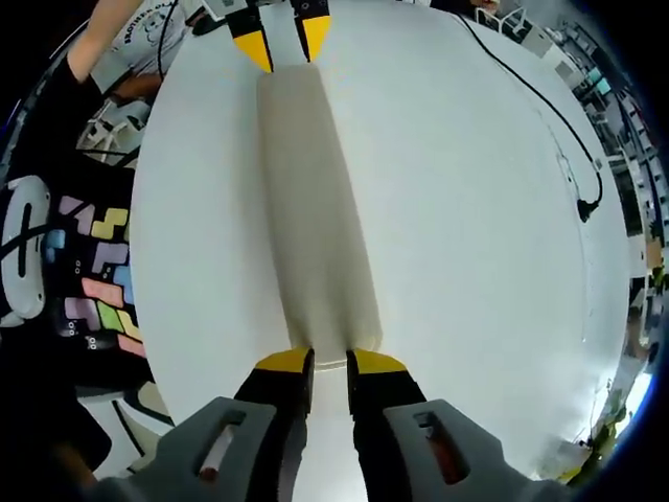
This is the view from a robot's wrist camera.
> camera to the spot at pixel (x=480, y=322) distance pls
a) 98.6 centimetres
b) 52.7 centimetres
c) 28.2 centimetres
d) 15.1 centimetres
d
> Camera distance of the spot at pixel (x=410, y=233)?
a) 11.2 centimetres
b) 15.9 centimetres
b
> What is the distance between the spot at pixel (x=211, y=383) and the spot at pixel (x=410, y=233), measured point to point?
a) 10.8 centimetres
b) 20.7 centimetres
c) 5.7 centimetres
b
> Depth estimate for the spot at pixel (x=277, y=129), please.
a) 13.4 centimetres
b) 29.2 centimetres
a
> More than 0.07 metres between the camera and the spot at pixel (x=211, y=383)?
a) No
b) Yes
b
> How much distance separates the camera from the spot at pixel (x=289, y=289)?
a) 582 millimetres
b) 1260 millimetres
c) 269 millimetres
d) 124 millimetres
d
